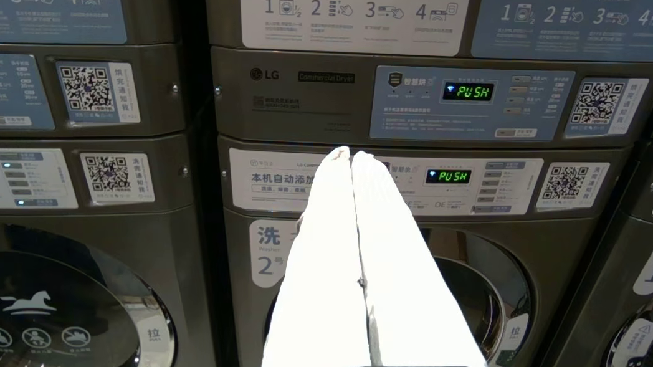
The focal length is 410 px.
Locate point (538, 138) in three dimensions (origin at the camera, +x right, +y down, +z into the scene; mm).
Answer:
(318, -67, 622)

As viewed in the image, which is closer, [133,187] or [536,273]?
[133,187]

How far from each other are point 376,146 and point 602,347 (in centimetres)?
68.7

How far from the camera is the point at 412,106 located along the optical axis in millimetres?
580

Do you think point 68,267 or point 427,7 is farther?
point 68,267

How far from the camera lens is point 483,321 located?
83.6 centimetres

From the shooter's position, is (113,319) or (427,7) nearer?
(427,7)

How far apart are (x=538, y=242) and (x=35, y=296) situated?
92.6 centimetres

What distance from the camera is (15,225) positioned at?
64.5 cm

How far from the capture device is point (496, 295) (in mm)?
798

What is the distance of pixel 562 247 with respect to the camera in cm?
74.7

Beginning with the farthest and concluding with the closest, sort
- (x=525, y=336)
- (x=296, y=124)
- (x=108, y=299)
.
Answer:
1. (x=525, y=336)
2. (x=108, y=299)
3. (x=296, y=124)

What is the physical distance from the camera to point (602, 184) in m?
0.688

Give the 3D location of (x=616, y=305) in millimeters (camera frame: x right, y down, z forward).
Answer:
(565, 238, 802)

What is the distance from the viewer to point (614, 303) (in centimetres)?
80.3

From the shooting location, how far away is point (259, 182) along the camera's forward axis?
0.636 metres

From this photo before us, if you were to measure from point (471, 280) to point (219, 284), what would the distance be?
1.633ft

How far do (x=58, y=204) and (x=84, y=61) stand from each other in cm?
23.8

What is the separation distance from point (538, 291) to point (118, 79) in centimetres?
81.9

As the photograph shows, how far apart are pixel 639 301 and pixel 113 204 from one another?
0.970m

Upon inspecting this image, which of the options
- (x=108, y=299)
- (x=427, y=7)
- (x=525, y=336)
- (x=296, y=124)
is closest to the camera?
(x=427, y=7)

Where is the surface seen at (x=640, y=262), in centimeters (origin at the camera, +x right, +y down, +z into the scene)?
(56.9, 14.4, 74.8)

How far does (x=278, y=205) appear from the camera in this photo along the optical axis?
2.154ft
